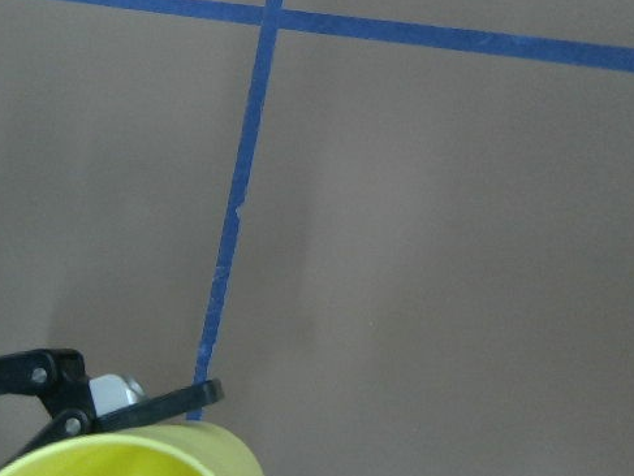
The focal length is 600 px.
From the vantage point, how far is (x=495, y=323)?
288 mm

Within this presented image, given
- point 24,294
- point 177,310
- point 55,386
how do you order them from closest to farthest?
point 55,386 < point 177,310 < point 24,294

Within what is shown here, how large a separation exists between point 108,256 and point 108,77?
10.8cm

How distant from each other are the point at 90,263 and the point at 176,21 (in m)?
0.154

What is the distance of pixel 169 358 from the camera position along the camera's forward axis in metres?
0.350

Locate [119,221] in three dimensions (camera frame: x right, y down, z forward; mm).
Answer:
(-119, -10, 356)

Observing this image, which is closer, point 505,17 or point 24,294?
point 505,17

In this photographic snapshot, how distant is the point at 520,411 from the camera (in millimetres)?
287

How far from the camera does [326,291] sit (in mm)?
315

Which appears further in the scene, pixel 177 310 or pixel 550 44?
pixel 177 310

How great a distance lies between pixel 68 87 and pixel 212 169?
0.373 ft

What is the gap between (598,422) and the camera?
0.907ft

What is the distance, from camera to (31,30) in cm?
36.8

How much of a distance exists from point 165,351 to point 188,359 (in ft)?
0.050

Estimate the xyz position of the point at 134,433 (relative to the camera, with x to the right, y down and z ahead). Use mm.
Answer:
(-54, 58, 180)

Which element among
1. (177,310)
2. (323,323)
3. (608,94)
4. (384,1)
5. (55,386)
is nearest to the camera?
(55,386)

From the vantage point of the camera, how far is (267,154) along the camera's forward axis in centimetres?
32.0

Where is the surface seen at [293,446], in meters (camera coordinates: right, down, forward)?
(-0.013, 0.112, 0.328)

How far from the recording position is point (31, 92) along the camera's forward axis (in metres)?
0.372

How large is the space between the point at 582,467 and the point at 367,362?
0.351 ft

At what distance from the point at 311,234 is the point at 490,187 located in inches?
3.63

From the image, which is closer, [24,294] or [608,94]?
[608,94]

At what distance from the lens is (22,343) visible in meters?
0.389
